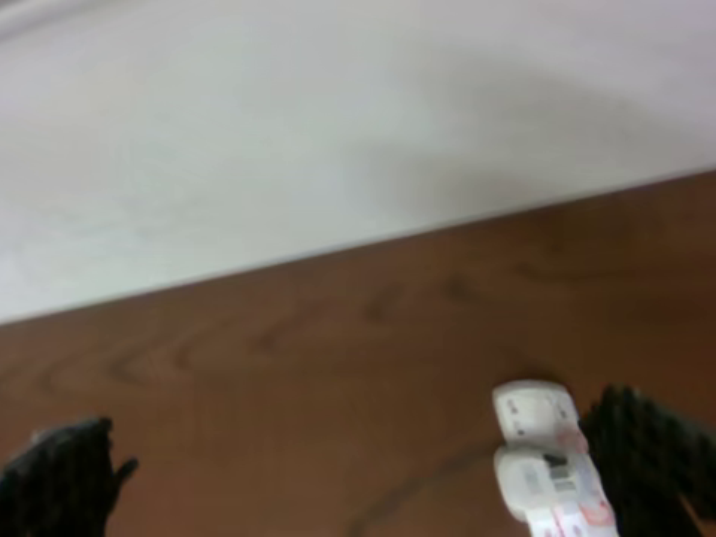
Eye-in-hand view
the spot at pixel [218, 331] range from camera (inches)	23.0
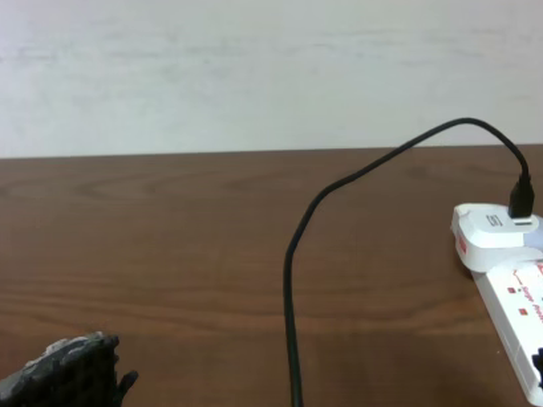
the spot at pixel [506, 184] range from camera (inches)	18.6
